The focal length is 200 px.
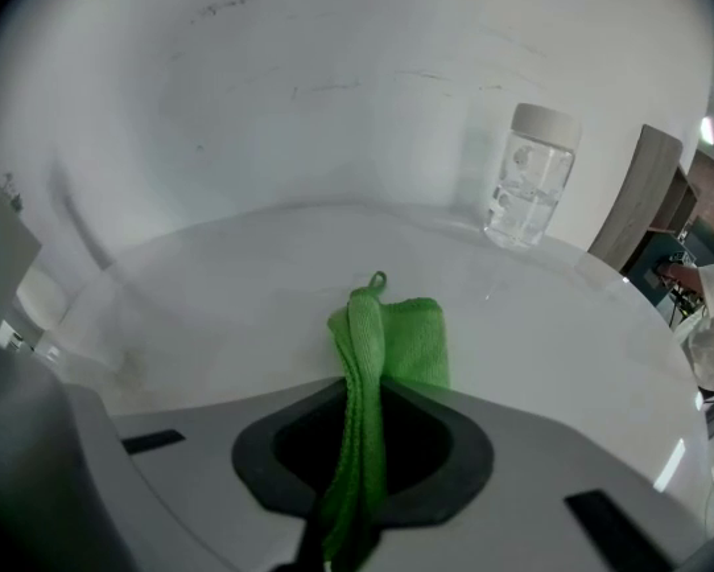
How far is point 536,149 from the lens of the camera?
0.374 ft

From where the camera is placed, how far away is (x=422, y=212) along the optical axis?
0.843 ft

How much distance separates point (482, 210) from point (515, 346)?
314 mm

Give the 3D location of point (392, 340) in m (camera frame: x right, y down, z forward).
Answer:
(0.020, 0.031, 0.112)

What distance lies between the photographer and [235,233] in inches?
10.18

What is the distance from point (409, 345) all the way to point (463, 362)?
1.80 inches

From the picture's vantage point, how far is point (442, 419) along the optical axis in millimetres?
61

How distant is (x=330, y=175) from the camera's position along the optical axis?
278mm

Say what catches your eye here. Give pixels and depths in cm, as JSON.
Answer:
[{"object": "green cloth", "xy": [393, 338], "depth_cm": 11.2}]

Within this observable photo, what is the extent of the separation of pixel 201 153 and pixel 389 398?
381mm

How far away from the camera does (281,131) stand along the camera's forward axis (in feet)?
0.738

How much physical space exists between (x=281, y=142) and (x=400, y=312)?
281 millimetres

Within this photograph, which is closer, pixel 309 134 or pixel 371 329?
pixel 371 329

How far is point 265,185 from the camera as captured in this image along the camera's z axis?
278 mm

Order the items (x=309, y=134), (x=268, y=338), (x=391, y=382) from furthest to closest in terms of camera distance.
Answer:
(x=309, y=134) > (x=268, y=338) > (x=391, y=382)

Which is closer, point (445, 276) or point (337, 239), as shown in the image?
point (445, 276)

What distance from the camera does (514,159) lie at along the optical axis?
13.5cm

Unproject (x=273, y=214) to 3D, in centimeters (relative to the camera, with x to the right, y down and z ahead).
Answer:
(-12.8, -10.8, 28.4)
